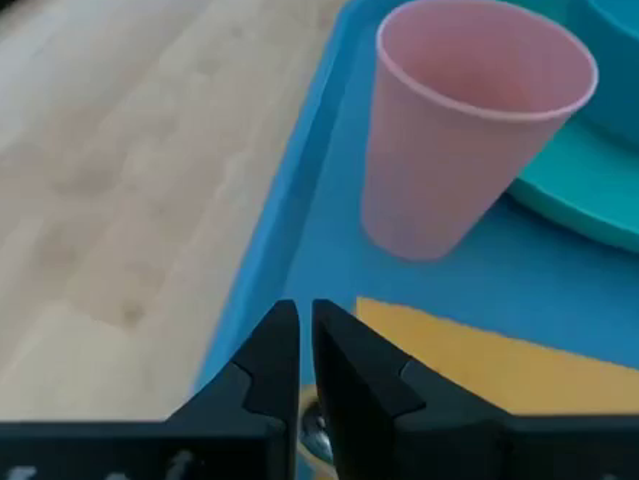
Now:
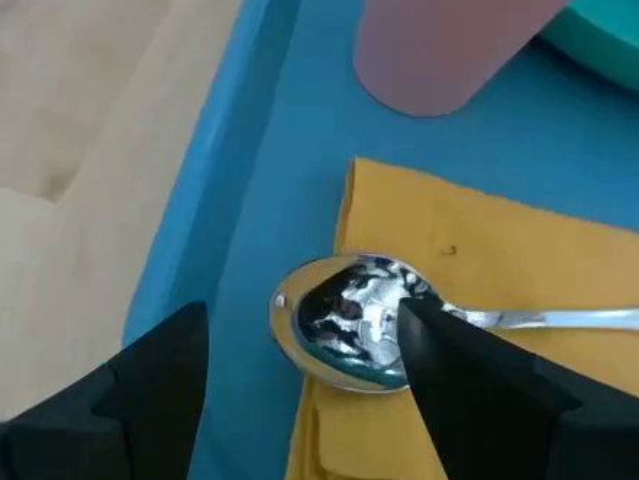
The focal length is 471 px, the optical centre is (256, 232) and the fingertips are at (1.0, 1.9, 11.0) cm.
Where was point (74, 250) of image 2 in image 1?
[141, 368]
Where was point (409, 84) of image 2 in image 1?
[403, 238]
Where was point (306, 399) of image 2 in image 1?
out of view
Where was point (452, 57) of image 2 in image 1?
[431, 220]
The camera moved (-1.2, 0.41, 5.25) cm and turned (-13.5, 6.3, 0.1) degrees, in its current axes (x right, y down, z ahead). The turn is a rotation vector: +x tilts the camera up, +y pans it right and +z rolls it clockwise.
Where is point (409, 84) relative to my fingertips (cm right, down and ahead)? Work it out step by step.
Same point in image 1: (403, 238)
Lens distortion: small
Without the rotation = (403, 238) rotated by (13.5, -6.3, -0.1) degrees = (350, 126)
Shift in x = 350 − 409 = -59 px
Pixels from centre = 350 − 256 = 94 px
Depth = (focal length × move right − pixels from centre × move ahead) / shift = (471 × (-1.2) − 94 × 5.25) / (-59) = (-565.2 − 493.5) / (-59) = -1058.7 / (-59) = 17.9 cm
Right of the camera = (x − centre x) × depth / focal length = (409 − 256) × 17.9 / 471 = 5.8 cm
Down from the camera = (y − centre y) × depth / focal length = (84 − 232) × 17.9 / 471 = -5.6 cm
Offset = (right, down, depth) − fingertips = (5.8, -5.6, 17.9) − (1.0, 1.9, 11.0) = (4.8, -7.5, 6.9) cm
Between the fingers? no
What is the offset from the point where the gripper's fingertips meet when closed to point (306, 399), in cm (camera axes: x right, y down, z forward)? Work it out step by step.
Same point in image 1: out of view, so can't triangulate
Depth ≈ 13.1 cm
Right of the camera = (x − centre x) × depth / focal length = (306 − 256) × 13.1 / 471 = 1.4 cm
Down from the camera = (y − centre y) × depth / focal length = (399 − 232) × 13.1 / 471 = 4.6 cm
Offset = (right, down, depth) − fingertips = (1.4, 4.6, 13.1) − (1.0, 1.9, 11.0) = (0.4, 2.7, 2.1) cm
Between the fingers? no
